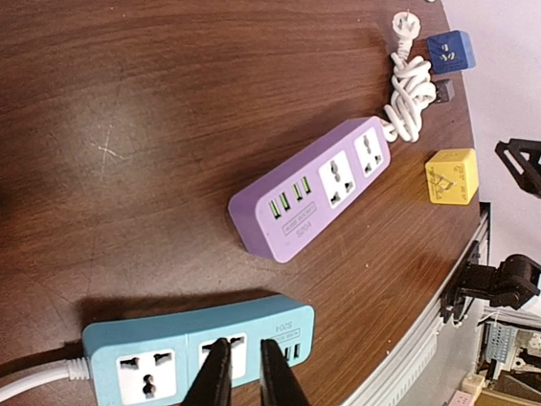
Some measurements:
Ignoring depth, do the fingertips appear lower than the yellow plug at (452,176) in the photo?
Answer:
Yes.
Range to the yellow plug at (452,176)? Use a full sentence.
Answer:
The scene depth at the yellow plug at (452,176) is 0.356 m.
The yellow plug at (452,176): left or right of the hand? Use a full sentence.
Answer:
To grasp the yellow plug at (452,176), the jaws have to slide right.
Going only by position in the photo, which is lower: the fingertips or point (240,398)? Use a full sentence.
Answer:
In the photo, point (240,398) appears lower than the fingertips.
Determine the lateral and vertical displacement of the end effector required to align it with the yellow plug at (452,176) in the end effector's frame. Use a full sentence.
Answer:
The sideways and vertical offset from the gripper's axis to the yellow plug at (452,176) is 0.267 m right and 0.050 m down.
